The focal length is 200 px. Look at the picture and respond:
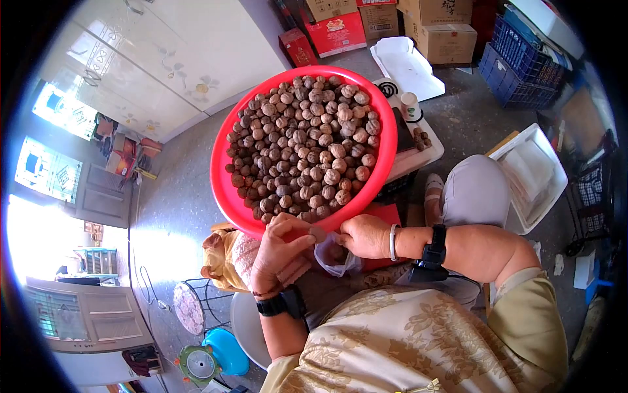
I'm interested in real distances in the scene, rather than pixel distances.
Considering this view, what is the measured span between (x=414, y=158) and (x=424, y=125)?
0.419ft

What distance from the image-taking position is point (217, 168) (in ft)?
1.82

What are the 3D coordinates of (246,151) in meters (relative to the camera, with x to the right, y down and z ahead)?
(-0.228, -0.154, 0.598)

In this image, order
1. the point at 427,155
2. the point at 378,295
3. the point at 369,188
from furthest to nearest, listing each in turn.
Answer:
the point at 427,155 > the point at 369,188 > the point at 378,295

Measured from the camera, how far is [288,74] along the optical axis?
0.57 m

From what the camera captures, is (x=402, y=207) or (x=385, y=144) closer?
(x=385, y=144)

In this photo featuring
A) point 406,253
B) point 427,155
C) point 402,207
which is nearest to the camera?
point 406,253

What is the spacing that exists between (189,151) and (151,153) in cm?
99.8

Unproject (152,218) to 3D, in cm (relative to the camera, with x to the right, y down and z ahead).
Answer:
(-159.4, 18.1, 143.8)

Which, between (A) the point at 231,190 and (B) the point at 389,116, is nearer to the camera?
(B) the point at 389,116

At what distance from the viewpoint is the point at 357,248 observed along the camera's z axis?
1.088 feet

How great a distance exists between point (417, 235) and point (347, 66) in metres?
1.27

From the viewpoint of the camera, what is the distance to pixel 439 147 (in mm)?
530

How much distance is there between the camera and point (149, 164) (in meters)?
1.74

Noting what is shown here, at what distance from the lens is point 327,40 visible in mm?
976

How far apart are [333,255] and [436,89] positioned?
1.03 meters

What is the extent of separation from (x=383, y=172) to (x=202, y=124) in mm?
1667

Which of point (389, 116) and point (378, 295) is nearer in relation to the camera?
point (378, 295)

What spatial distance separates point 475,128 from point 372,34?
909mm

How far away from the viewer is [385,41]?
960 millimetres

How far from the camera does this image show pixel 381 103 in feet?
1.45

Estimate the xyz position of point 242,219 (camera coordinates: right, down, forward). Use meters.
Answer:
(-0.197, 0.050, 0.490)

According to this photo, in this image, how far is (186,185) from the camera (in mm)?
1311
